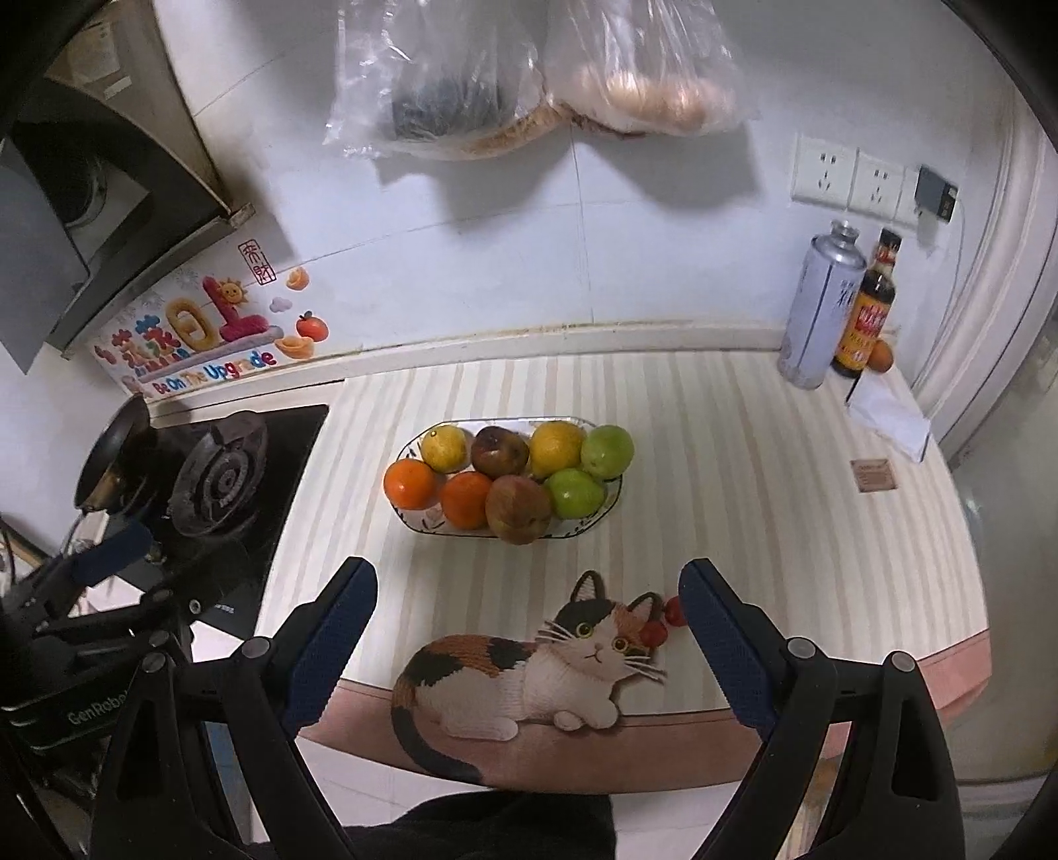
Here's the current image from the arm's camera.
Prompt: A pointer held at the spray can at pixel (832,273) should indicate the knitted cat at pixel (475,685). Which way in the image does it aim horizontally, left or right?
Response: left

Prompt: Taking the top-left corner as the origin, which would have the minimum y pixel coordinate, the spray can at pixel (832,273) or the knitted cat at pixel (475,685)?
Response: the spray can

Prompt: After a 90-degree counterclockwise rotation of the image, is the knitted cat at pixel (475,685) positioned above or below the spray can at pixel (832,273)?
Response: below

